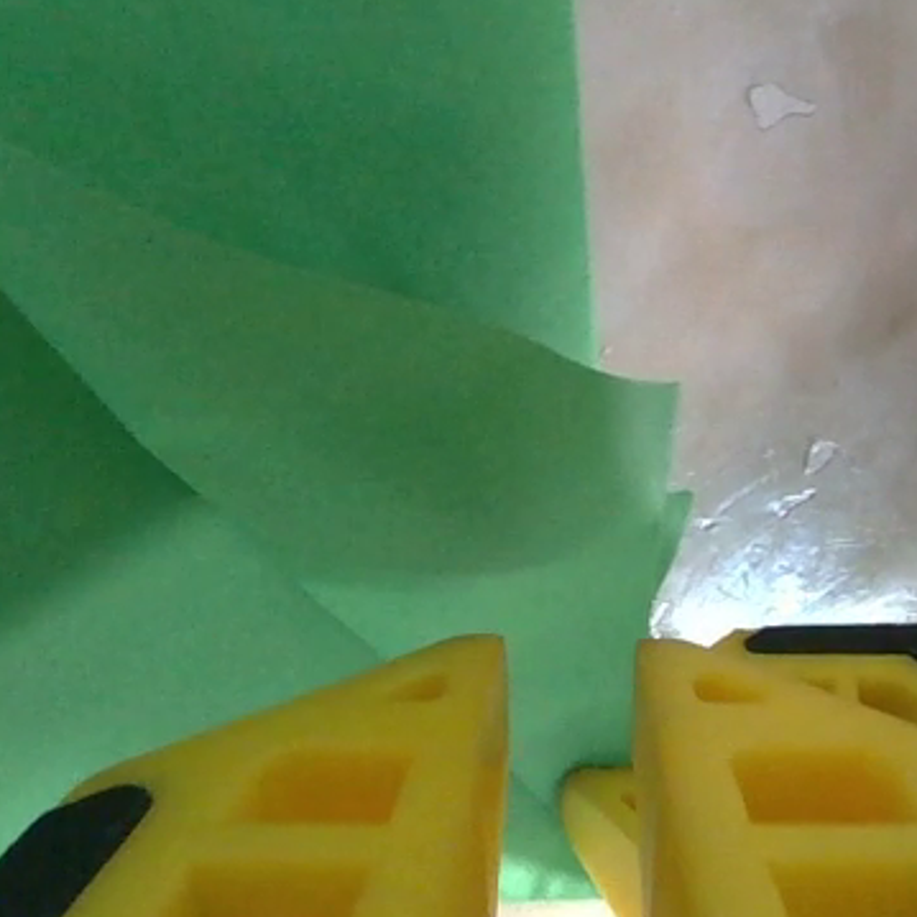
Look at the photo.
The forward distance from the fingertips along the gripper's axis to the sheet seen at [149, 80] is 2.0 centimetres.
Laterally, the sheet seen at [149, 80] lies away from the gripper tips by 3.8 centimetres to the left.
